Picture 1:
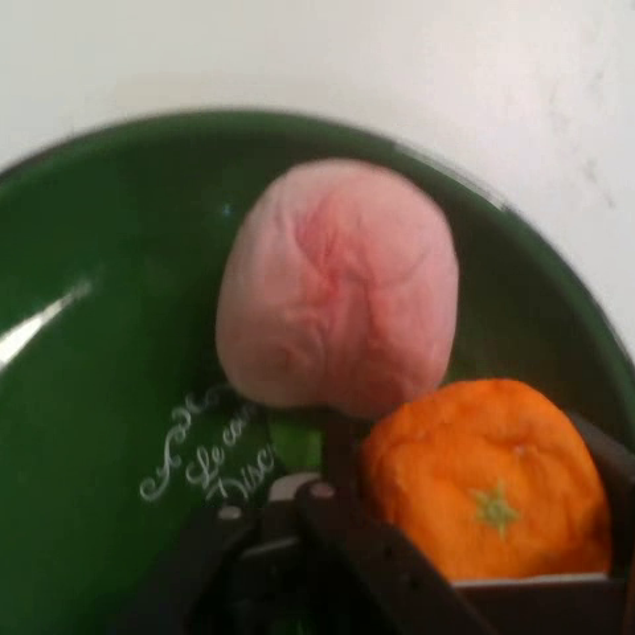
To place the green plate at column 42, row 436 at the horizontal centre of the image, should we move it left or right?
Right.
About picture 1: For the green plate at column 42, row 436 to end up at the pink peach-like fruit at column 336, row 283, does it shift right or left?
Right.
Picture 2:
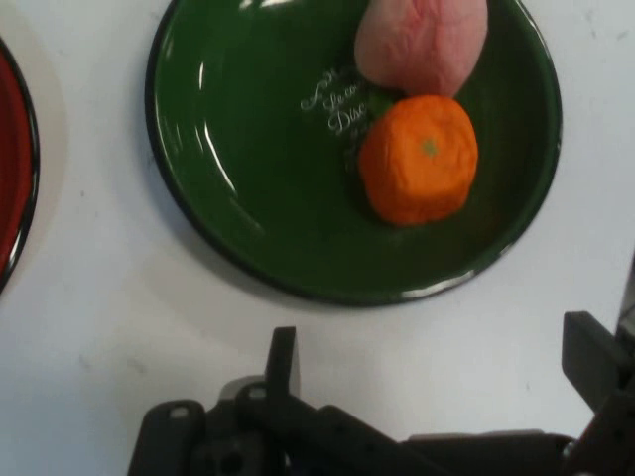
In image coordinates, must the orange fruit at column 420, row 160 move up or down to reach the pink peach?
Up.
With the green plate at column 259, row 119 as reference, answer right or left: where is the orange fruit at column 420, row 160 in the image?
Right.
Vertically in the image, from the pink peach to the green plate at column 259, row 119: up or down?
Down.
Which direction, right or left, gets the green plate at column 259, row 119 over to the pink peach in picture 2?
Right.
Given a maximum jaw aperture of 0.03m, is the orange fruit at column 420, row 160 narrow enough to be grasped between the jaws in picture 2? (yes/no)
No.
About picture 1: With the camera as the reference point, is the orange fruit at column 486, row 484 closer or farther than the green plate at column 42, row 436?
Closer.
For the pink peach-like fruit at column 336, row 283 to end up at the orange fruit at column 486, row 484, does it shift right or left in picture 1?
Right.
